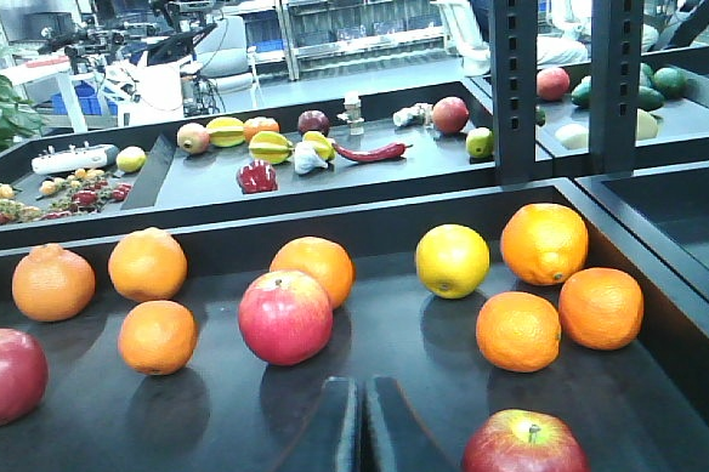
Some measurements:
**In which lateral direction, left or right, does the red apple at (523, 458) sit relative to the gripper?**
right

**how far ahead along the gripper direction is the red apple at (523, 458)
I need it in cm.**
19

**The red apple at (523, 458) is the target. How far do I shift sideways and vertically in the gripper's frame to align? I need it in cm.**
right by 10, down by 16

